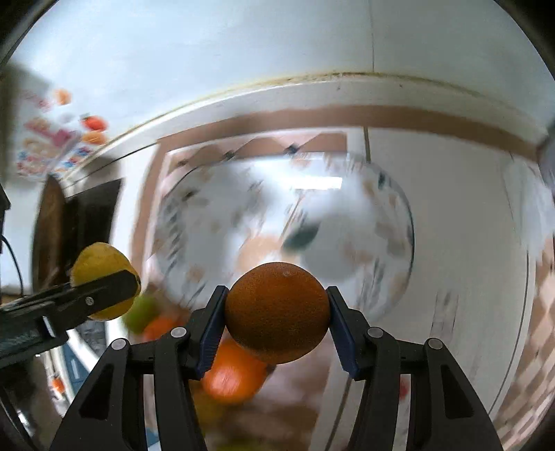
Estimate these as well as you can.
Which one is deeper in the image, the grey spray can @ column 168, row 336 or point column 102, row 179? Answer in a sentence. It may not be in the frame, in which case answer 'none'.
none
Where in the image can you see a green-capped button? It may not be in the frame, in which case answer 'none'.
none
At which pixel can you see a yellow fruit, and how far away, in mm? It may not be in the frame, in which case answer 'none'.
column 100, row 263, 83 millimetres
